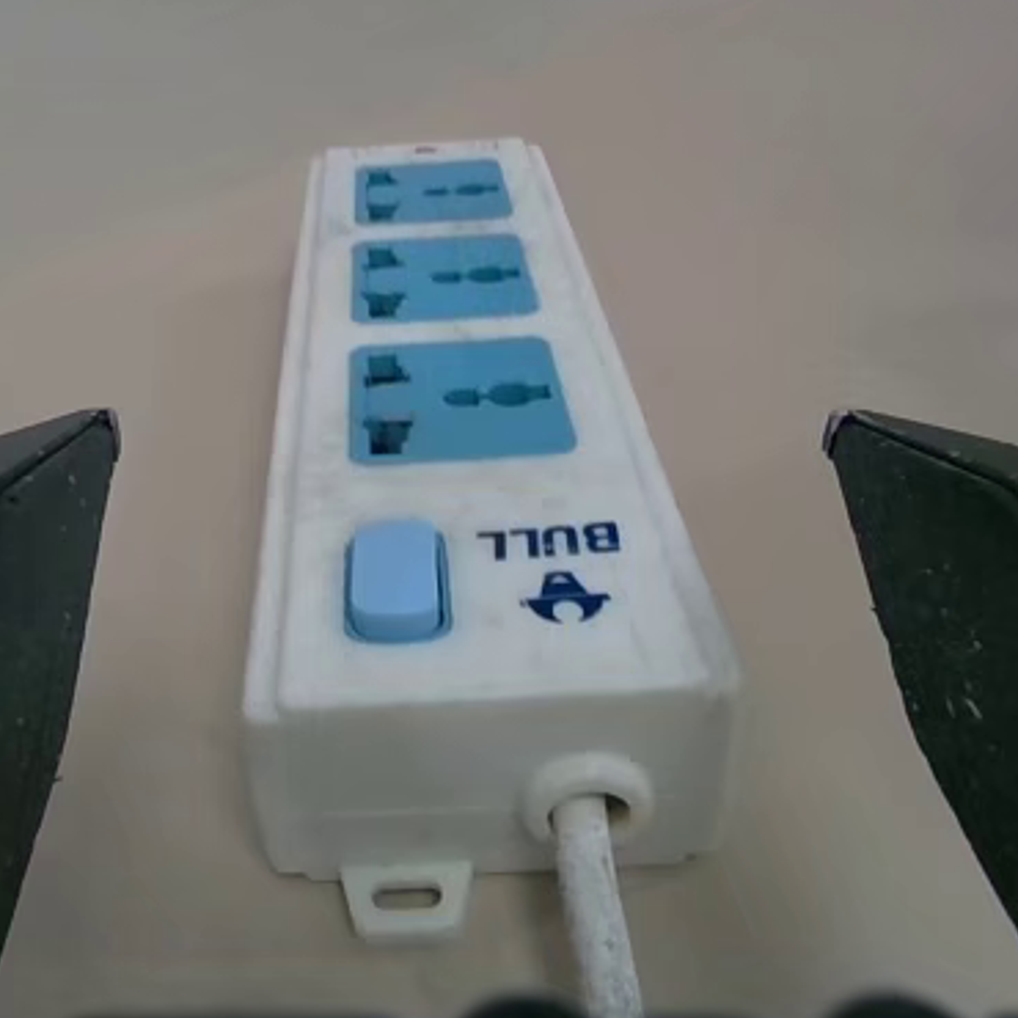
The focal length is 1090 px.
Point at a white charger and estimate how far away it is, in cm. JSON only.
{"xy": [491, 683], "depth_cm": 11.8}
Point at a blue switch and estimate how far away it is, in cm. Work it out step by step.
Pixel: (400, 598)
Endpoints: (348, 584), (447, 578)
Size in pixels = sqrt((447 - 348)**2 + (584 - 578)**2) = 99 px
Physical size ~ 1.2 cm
Distance from the camera = focal length * physical size / size in pixels = 1090 * 1.2 / 99 = 13.2 cm
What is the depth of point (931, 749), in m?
0.086
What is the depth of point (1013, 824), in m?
0.075
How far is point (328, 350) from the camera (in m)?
0.183
